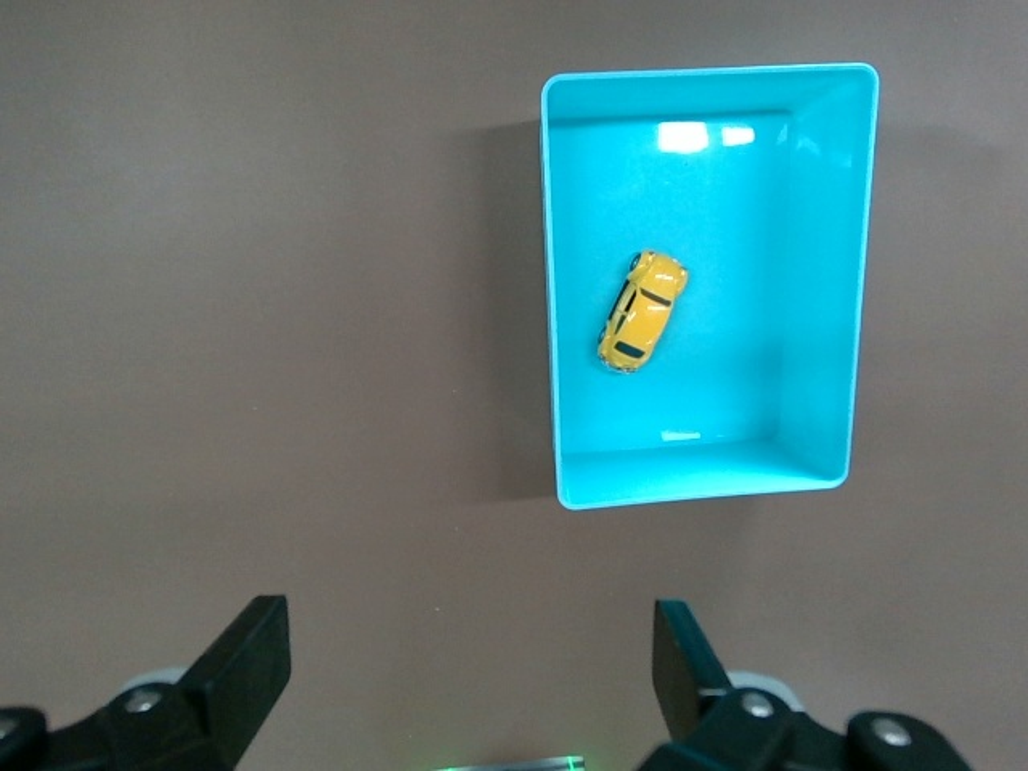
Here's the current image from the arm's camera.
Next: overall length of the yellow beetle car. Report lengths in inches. 4 in
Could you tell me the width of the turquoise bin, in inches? 10 in
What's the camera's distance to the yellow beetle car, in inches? 21 in
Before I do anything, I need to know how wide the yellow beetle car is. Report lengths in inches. 2 in
